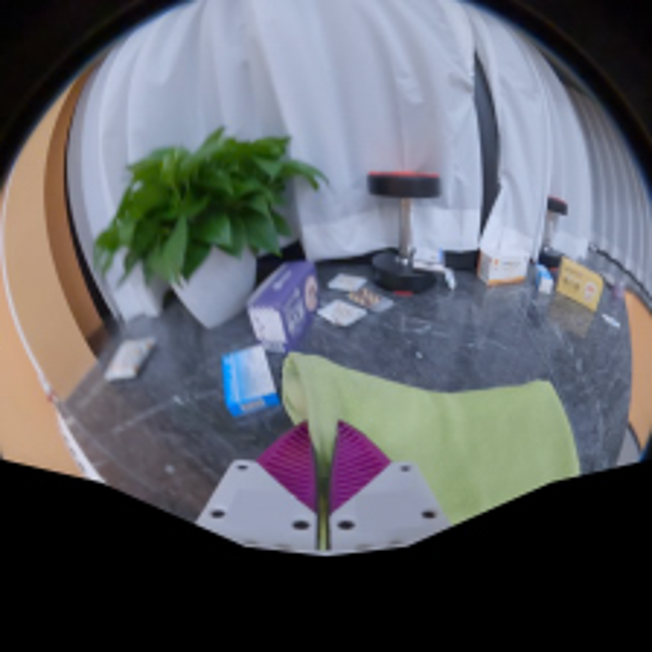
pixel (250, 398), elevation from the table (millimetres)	23
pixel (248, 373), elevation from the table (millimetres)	25
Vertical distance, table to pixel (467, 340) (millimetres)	0
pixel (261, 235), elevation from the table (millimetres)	176
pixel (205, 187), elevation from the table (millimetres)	285
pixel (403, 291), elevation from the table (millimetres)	0
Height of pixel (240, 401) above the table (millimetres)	23
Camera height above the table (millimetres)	280
